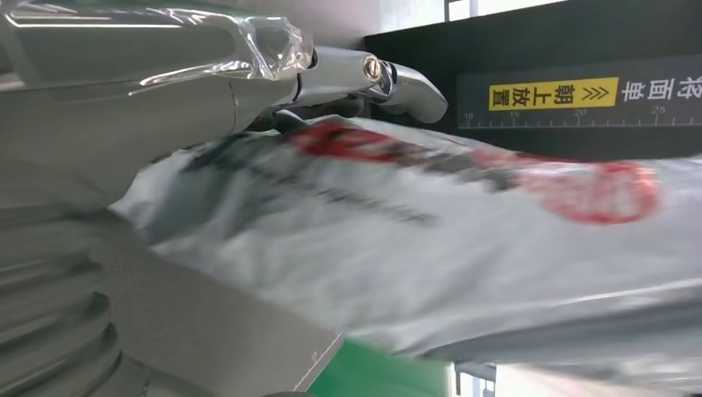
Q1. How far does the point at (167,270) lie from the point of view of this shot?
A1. Close to 7.7 inches.

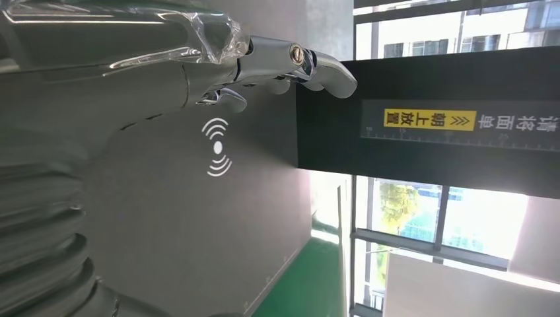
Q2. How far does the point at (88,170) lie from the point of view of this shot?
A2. Close to 6.9 inches.

